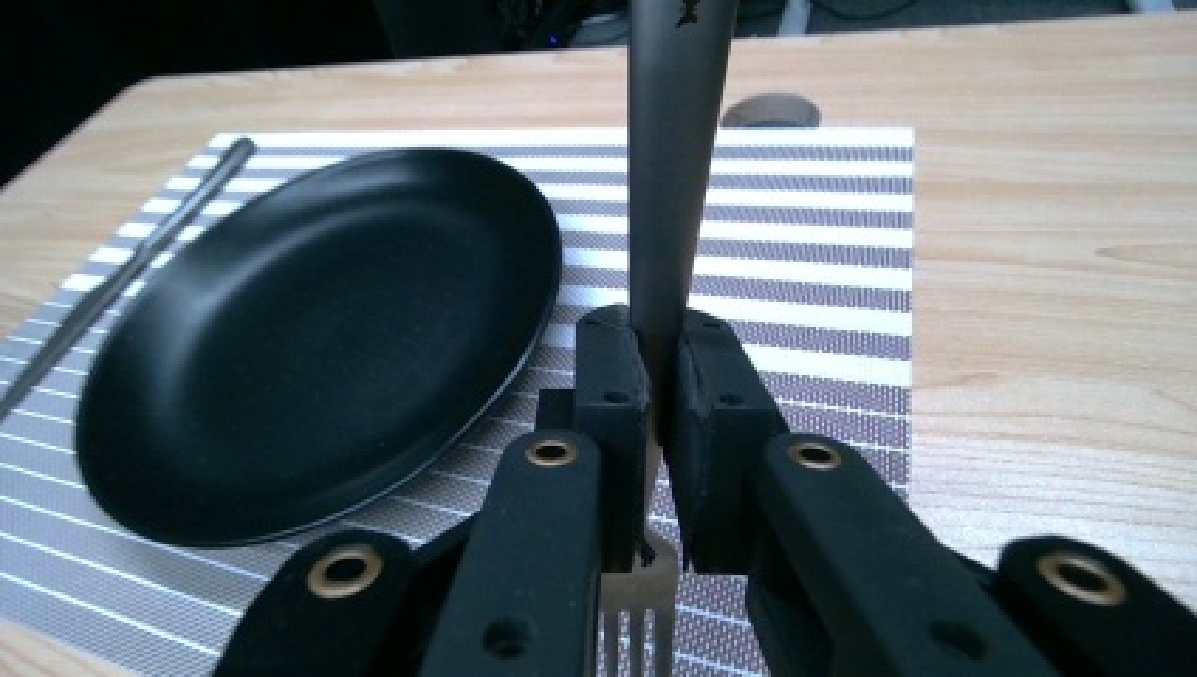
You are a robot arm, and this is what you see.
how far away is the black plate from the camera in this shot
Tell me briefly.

Maybe 10.6 inches.

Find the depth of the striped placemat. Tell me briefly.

The striped placemat sits about 10.1 inches away.

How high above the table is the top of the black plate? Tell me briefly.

It reaches 1.0 inches.

